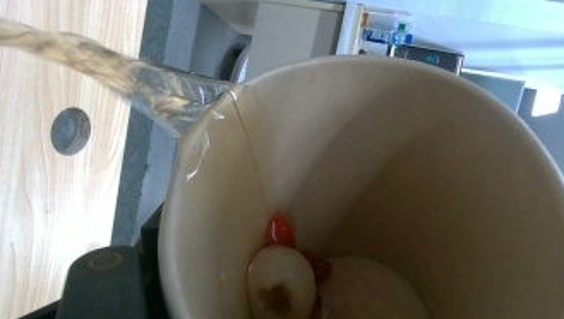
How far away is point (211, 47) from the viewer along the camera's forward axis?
1.873 m

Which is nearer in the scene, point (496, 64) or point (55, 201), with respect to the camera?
point (55, 201)

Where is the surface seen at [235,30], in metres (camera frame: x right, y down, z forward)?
(-0.247, -0.707, 2.064)

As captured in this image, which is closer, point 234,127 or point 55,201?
point 234,127

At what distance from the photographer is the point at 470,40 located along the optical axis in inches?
58.82

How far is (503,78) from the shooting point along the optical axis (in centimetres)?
191.4

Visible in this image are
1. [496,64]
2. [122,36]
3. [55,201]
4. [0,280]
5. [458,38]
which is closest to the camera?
[0,280]

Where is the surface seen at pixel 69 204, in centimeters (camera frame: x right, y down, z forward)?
(-22.5, 4.9, 41.5)

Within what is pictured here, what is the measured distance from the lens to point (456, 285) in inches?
4.06

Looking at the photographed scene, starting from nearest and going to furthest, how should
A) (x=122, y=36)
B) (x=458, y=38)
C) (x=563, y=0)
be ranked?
1. (x=122, y=36)
2. (x=563, y=0)
3. (x=458, y=38)

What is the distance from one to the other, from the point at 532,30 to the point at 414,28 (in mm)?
433

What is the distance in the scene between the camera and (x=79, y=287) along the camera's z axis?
63mm

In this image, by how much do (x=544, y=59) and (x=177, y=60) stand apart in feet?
5.174

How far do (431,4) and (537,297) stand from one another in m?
1.477

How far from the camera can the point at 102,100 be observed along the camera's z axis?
426 millimetres

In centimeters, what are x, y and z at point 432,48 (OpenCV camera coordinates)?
(71.8, -52.6, 171.3)

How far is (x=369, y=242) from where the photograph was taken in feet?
0.486

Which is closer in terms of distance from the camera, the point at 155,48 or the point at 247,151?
the point at 247,151

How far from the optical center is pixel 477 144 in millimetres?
85

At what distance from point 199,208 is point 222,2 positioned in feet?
5.685

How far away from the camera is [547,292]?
0.064m

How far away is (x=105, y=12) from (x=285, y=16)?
118.3 cm

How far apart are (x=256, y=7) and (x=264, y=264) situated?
1.659m
